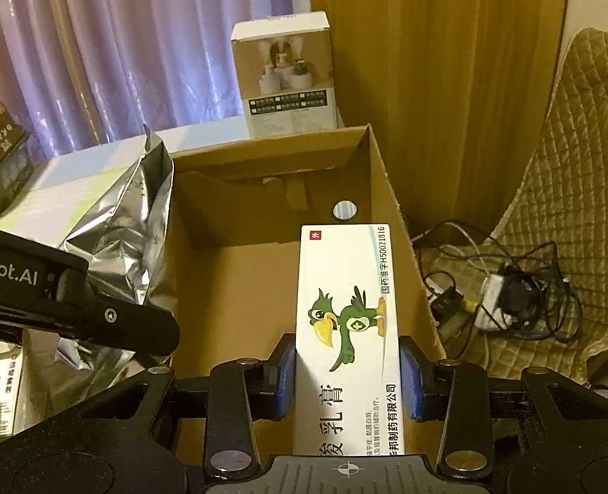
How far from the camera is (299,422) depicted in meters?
0.119

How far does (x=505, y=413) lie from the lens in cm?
7.8

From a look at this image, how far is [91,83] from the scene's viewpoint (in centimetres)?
135.0

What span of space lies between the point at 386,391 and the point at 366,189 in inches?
12.07

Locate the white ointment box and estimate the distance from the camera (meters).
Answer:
(349,334), 0.133 meters

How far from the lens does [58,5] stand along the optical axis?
3.563ft

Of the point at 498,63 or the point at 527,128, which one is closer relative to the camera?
the point at 498,63

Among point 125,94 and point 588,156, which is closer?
point 588,156

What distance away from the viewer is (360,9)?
22.99 inches

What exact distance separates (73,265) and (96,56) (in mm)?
1598

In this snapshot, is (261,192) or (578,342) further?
(578,342)

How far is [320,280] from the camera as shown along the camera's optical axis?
5.72 inches

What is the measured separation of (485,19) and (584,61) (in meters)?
0.197

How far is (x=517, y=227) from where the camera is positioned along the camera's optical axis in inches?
30.88

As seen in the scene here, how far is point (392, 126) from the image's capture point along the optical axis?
746 mm

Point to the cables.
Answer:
(505,296)

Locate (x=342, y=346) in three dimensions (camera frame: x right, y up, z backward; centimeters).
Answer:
(1.3, -3.3, -13.1)

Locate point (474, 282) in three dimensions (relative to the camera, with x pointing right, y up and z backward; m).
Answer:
(0.331, -0.069, -0.732)

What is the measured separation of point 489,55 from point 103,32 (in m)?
1.357
